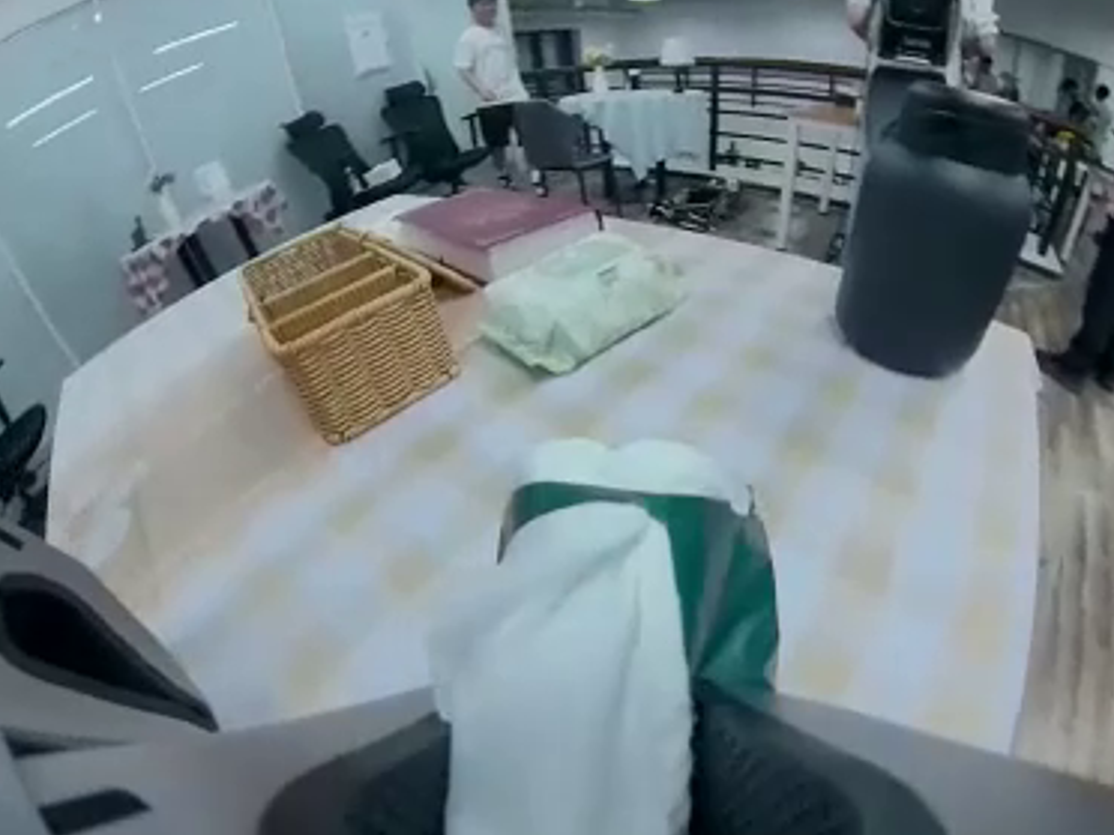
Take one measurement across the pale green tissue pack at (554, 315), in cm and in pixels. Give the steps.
Actual size ≈ 16.2 cm
Endpoints: (494, 345), (666, 260)
Size in pixels = √((666 − 494)² + (345 − 260)²) = 192 px
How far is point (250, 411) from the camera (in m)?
0.356
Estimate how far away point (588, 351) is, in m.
0.352
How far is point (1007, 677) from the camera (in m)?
0.172
